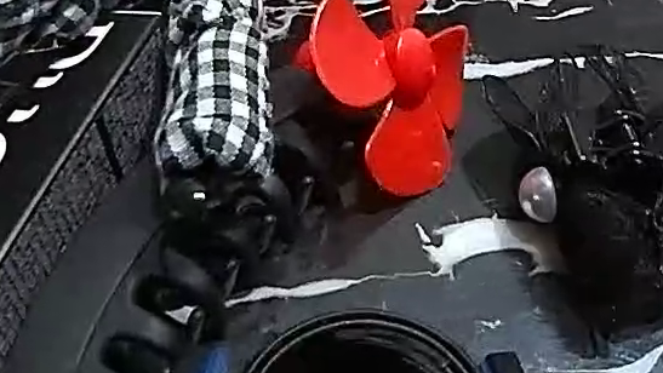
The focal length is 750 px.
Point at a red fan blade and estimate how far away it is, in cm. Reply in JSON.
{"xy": [348, 59], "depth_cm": 14.1}
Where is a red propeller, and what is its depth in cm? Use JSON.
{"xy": [409, 70], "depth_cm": 15.2}
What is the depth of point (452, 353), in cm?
11.0
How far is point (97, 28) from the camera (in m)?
0.147
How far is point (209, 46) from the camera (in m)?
0.133
